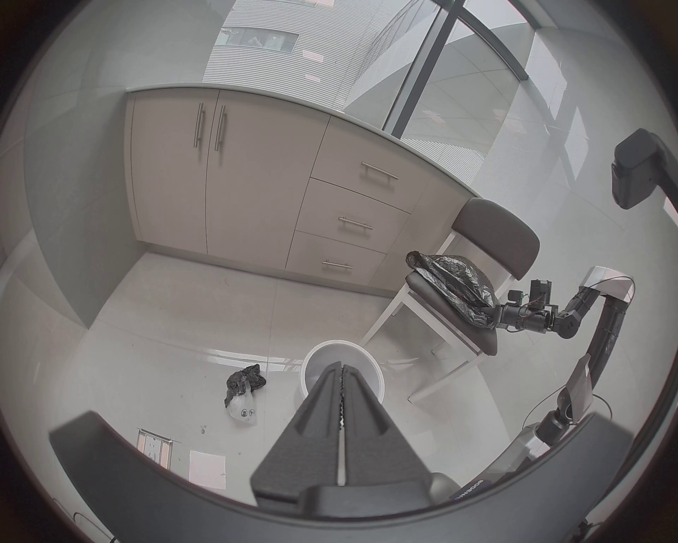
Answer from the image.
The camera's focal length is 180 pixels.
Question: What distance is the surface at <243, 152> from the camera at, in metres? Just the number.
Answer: 0.502

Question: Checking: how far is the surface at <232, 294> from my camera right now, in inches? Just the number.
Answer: 30.1

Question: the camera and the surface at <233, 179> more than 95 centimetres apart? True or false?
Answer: False.

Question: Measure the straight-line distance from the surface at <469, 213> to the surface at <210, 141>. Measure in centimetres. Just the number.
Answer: 102.8

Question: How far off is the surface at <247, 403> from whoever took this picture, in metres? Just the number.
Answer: 0.436

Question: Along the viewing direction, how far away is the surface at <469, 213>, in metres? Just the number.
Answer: 0.658

